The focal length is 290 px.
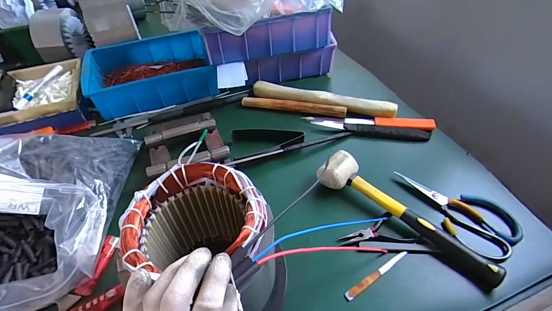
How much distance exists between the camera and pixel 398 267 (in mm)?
405

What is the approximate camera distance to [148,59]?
776 millimetres

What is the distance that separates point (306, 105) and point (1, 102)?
2.182 ft

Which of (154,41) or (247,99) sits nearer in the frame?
(247,99)

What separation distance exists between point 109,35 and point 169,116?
296 millimetres

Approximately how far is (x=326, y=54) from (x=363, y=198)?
1.304 feet

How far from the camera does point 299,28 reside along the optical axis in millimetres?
621

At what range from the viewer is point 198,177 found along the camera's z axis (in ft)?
1.058

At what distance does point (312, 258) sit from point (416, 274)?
5.88 inches

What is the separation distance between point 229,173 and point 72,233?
265 mm

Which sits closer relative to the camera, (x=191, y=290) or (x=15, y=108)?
(x=191, y=290)

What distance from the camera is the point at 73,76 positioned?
2.271 feet

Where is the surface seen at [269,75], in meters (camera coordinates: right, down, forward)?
(-0.015, -0.203, 0.724)

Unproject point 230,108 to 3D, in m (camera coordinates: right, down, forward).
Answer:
(-0.107, -0.113, 0.677)

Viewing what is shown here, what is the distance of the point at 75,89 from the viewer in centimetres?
64.8

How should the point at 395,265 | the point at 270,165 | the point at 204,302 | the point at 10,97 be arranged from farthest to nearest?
the point at 10,97, the point at 270,165, the point at 395,265, the point at 204,302

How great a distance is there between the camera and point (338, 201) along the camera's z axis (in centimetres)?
49.3

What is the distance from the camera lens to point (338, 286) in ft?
1.272

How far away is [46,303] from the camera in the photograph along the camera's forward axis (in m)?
0.383

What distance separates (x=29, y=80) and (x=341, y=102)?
727 mm

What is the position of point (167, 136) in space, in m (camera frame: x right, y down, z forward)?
(-0.208, -0.036, 0.546)

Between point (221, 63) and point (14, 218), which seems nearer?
point (14, 218)

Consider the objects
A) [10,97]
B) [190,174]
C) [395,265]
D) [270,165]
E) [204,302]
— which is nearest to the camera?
[204,302]
